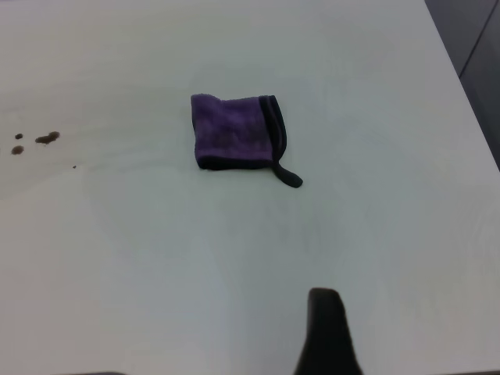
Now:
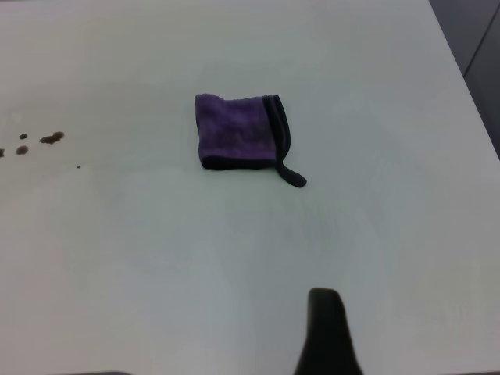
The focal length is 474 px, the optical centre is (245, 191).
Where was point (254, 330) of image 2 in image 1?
[250, 330]
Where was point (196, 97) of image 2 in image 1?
[192, 97]
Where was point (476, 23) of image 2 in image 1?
[472, 25]
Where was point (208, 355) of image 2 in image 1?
[204, 355]
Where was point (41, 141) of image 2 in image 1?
[36, 140]
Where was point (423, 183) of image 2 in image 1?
[418, 183]
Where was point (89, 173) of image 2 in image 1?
[85, 173]
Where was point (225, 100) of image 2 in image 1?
[221, 100]
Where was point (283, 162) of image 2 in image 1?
[280, 162]
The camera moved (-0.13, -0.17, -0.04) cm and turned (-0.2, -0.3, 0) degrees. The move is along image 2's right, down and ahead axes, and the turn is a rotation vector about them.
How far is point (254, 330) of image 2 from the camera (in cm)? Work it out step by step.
Match in image 1: (250, 330)
Lens distortion: small
Corrected for the turn = (250, 330) rotated by (0.2, 0.3, 0) degrees = (252, 328)
Disparity in x = 252 - 254 = -2 px, too small to triangulate
Depth: about 47.2 cm
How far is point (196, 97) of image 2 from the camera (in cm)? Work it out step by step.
Match in image 1: (192, 97)
Lens distortion: small
Corrected for the turn = (192, 97) rotated by (0.2, 0.3, 0) degrees = (194, 95)
Disparity in x = 194 - 196 = -2 px, too small to triangulate
Depth: about 61.4 cm
